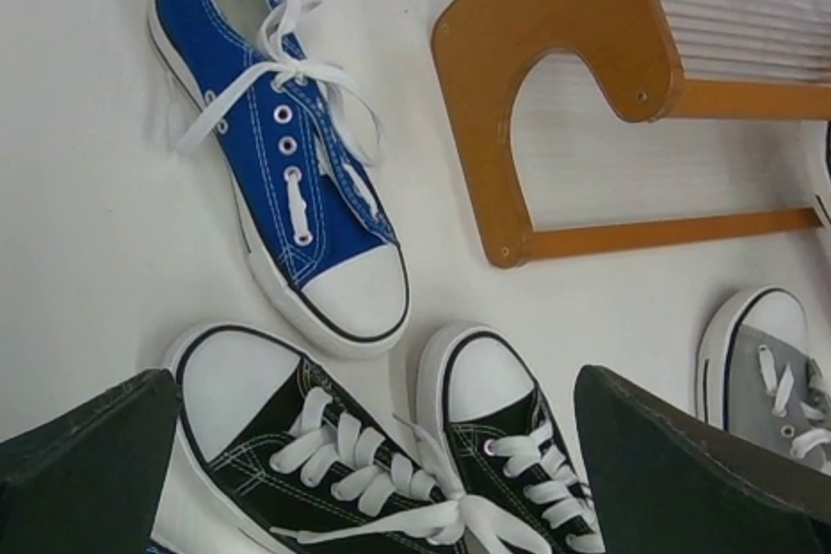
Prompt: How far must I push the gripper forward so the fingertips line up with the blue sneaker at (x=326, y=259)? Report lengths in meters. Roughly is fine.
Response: The along-axis distance from the fingertips to the blue sneaker at (x=326, y=259) works out to 0.18 meters.

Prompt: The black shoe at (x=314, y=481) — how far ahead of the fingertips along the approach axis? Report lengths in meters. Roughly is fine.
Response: The remaining forward travel before the fingers are even with the black shoe at (x=314, y=481) is 0.06 meters.

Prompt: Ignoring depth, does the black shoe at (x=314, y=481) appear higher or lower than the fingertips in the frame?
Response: In the frame, the black shoe at (x=314, y=481) appears lower than the fingertips.

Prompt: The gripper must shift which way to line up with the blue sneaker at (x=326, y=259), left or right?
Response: With respect to the fingers, the blue sneaker at (x=326, y=259) is located on the left.

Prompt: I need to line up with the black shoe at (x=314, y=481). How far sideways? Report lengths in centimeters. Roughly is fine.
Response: Centering the tool tip on the black shoe at (x=314, y=481) calls for a sideways translation of 3 centimeters to the left.

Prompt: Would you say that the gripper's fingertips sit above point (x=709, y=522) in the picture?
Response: Yes.

